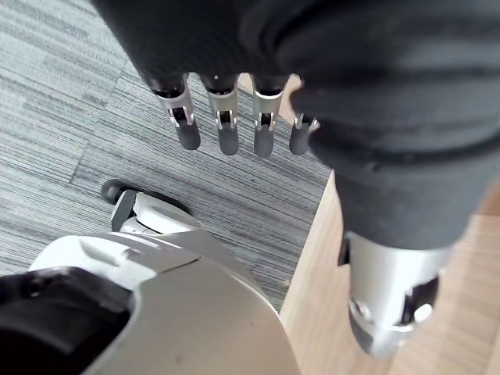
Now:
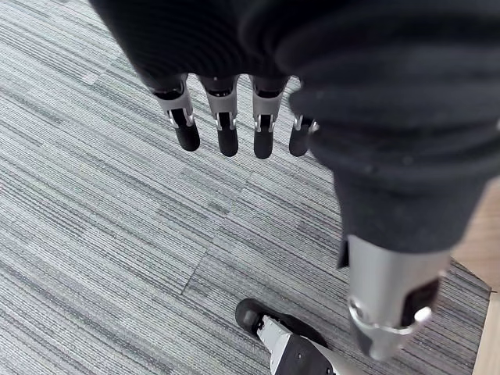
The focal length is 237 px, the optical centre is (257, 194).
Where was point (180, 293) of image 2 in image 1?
[69, 182]
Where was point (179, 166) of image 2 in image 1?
[39, 54]
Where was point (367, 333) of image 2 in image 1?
on the gripper
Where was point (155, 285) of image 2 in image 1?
[40, 177]
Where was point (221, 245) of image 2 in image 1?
[103, 137]
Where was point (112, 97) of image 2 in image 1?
out of view
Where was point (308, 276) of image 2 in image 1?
[193, 159]
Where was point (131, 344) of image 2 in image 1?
[29, 228]
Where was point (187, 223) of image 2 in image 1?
[62, 116]
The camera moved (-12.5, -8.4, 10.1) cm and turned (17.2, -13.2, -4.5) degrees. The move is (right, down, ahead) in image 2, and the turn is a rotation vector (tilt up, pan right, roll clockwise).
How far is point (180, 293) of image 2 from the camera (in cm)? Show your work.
Match in image 1: (69, 182)
Lens distortion: small
Corrected for the turn = (69, 182) rotated by (-17.2, 13.2, 4.5) degrees = (141, 240)
Disparity in y = 240 - 293 = -53 px
Pixels from centre = 240 - 194 = 46 px
Depth = (focal length × move down - pixels from centre × move ahead) / disparity = (237 × (-8.4) - 46 × 10.1) / (-53) = (-1990.8 - 464.6) / (-53) = -2455.4 / (-53) = 46.3 cm
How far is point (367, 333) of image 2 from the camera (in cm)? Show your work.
Match in image 1: it moves with the camera, so can't triangulate
Depth ≈ 7.2 cm
